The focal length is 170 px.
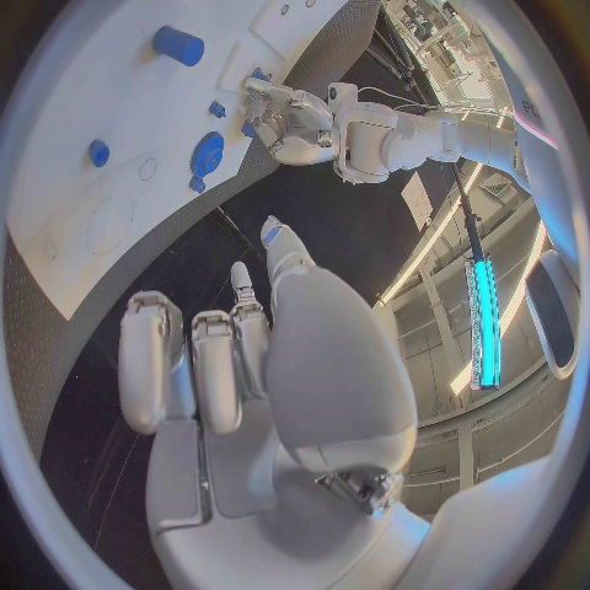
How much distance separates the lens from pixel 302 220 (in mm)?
976

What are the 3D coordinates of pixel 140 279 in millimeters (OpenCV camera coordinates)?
(-626, -51, 526)

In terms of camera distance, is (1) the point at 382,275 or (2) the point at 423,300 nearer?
(1) the point at 382,275

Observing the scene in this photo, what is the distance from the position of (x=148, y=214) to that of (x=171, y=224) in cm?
8.0

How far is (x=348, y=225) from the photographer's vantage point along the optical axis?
98.6 cm

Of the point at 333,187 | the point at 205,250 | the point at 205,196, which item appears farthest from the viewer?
the point at 333,187

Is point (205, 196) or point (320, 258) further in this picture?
point (320, 258)

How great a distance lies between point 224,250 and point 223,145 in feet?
2.253

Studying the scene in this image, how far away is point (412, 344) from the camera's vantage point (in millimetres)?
2340

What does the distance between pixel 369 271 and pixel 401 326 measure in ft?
7.278

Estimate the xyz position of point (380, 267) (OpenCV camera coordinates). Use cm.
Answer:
(64.1, -15.6, 106.3)

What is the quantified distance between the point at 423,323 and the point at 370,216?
227.6cm

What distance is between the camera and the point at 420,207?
3.072ft

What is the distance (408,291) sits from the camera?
2581 millimetres

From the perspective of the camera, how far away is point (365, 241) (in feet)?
3.325

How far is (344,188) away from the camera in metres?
0.919

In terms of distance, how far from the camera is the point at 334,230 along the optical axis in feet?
3.261

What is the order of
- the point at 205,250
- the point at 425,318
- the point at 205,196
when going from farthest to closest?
the point at 425,318, the point at 205,250, the point at 205,196

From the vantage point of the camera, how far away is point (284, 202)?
940 millimetres

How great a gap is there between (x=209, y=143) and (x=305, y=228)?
2.806ft

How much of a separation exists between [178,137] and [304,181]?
2.952 ft

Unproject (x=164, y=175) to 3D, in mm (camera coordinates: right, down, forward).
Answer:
(-154, -117, 147)

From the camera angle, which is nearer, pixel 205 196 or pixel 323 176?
pixel 205 196
